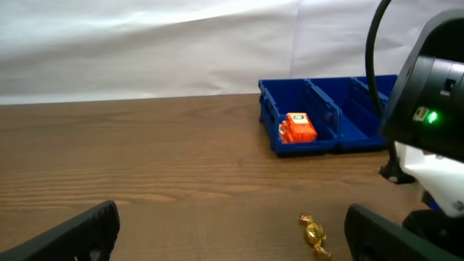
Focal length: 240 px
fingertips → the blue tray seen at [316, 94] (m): 0.368
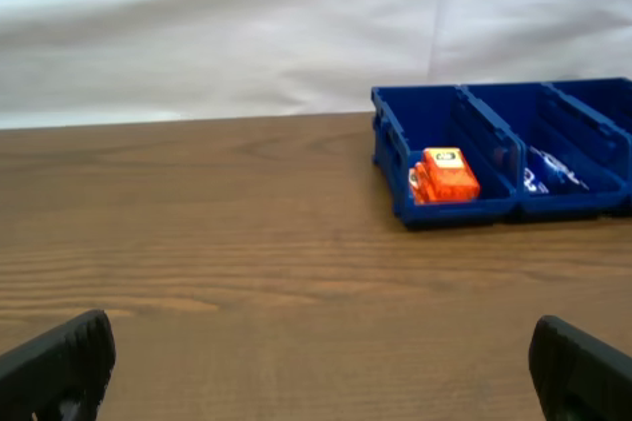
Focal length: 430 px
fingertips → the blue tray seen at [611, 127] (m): 0.394
